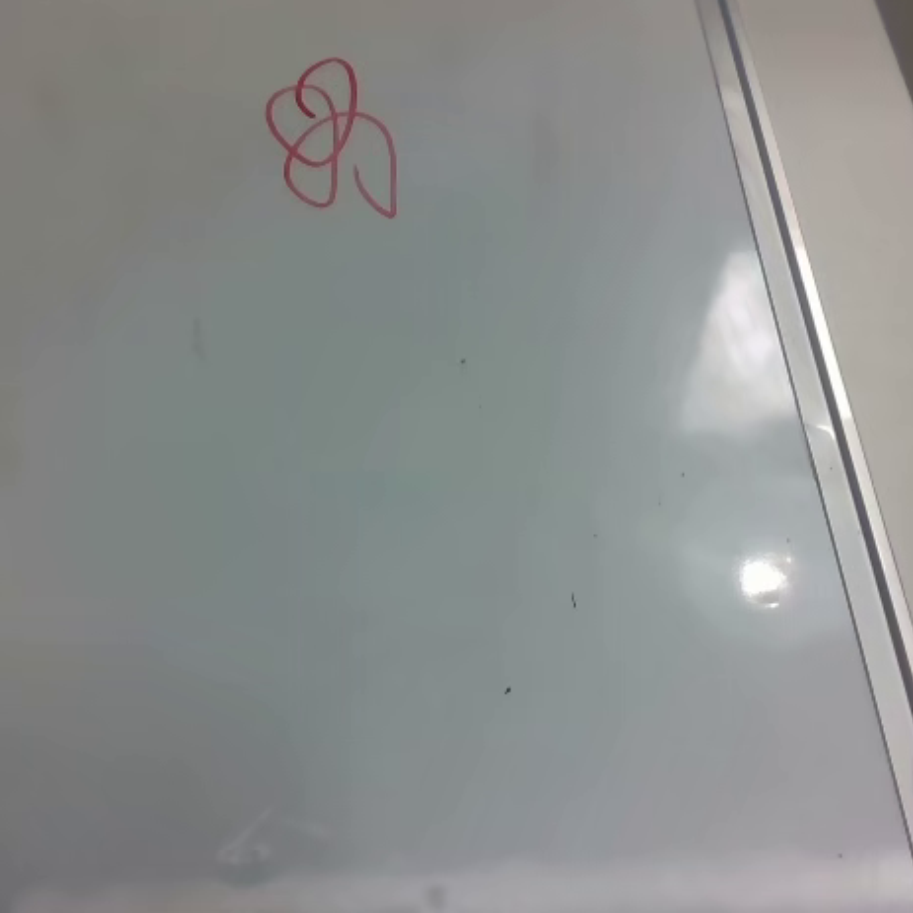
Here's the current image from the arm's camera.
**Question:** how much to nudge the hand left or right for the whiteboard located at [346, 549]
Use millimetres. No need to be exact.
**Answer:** I'd say 20 millimeters left.

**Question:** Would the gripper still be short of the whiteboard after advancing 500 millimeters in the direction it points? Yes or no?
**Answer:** no

